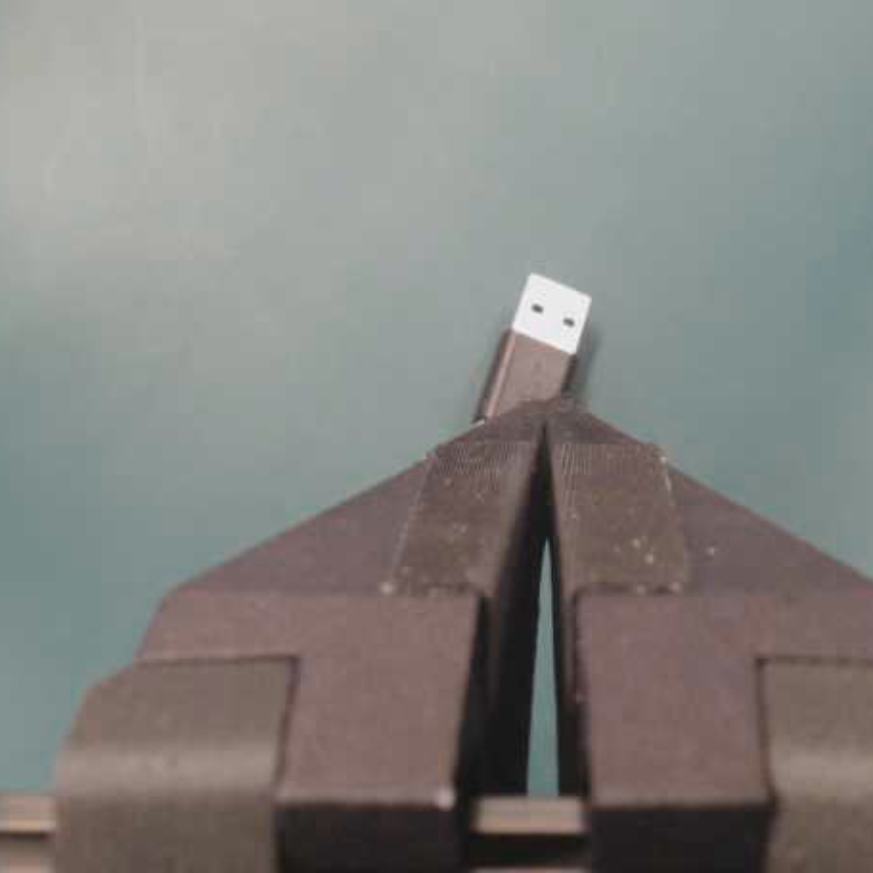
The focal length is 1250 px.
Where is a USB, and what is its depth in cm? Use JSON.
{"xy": [537, 349], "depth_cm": 17.5}
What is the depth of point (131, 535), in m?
0.193
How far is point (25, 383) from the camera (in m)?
0.200
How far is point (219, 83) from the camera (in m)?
0.205
